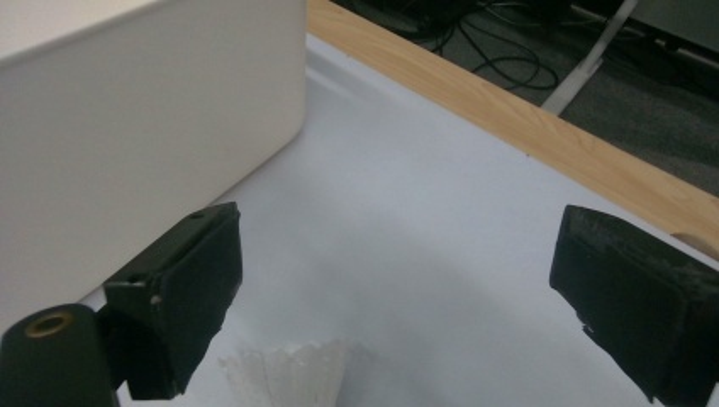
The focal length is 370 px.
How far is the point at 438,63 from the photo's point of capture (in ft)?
1.376

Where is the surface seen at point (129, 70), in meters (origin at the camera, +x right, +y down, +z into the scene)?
(-0.093, -0.054, 0.149)

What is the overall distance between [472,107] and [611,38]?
4.484 ft

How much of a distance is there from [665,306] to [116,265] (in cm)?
24.6

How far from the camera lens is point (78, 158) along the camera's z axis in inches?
6.08

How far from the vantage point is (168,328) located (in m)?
0.064

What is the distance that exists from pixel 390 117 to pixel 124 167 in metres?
0.218

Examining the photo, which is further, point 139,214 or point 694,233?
point 694,233

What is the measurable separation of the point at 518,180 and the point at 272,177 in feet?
0.646

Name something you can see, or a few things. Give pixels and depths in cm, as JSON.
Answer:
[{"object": "bin wall", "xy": [128, 128], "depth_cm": 16.5}, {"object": "feather skirt", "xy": [289, 373], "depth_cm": 20.4}]

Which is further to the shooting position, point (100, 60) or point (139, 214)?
point (139, 214)

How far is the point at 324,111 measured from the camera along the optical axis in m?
0.327

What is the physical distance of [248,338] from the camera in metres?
0.214

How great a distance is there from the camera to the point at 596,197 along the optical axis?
29.7 centimetres

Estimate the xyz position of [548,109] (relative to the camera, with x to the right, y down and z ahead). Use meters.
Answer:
(0.681, -0.338, 1.311)

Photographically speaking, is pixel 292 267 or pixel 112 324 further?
pixel 292 267

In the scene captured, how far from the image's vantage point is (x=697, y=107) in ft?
4.721

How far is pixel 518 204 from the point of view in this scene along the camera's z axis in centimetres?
28.7
